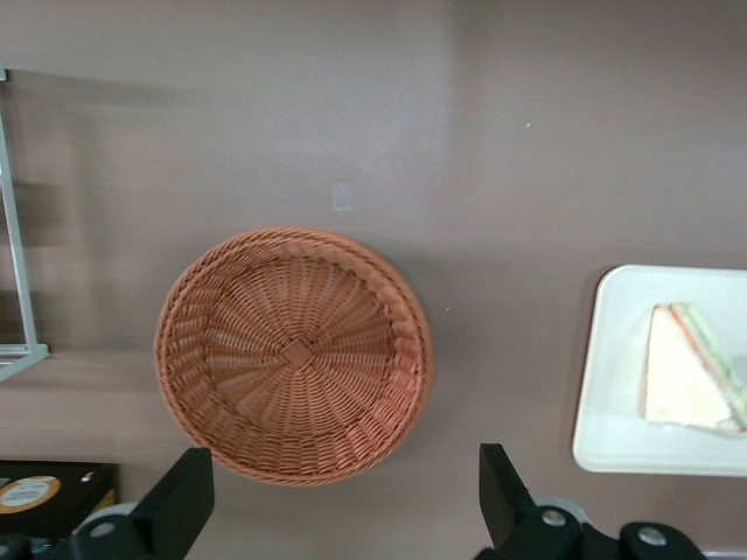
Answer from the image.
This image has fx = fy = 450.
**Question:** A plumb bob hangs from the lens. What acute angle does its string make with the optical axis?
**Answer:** 11°

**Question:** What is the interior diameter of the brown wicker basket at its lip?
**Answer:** 0.273 metres

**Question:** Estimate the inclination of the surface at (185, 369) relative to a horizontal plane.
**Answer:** 59°

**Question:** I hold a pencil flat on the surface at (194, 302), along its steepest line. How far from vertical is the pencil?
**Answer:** 29°

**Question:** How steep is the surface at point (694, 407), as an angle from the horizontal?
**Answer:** 63°

